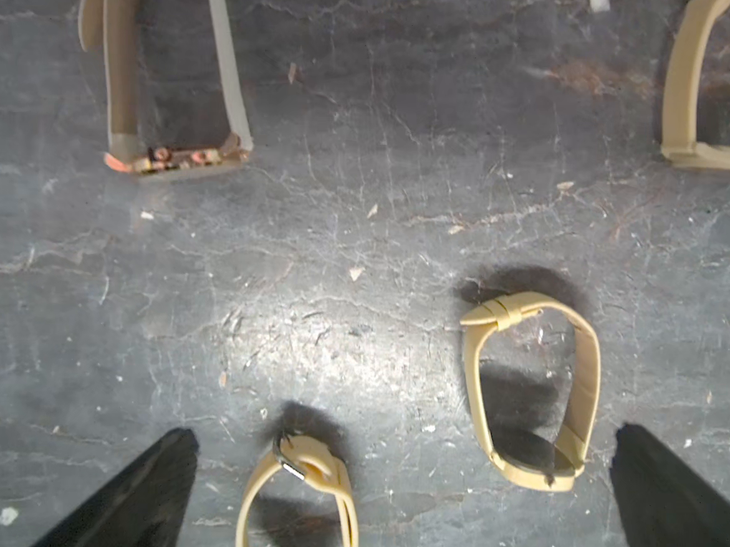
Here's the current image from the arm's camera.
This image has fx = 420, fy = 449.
(1) To slide the beige watch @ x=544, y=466 to the horizontal centre of the photo, which way should it move, right or left?
Options: left | right
Solution: left
(2) To find the beige watch in a copy of this photo flipped top-to-bottom, should you look on the right or left?
Options: right | left
Solution: right
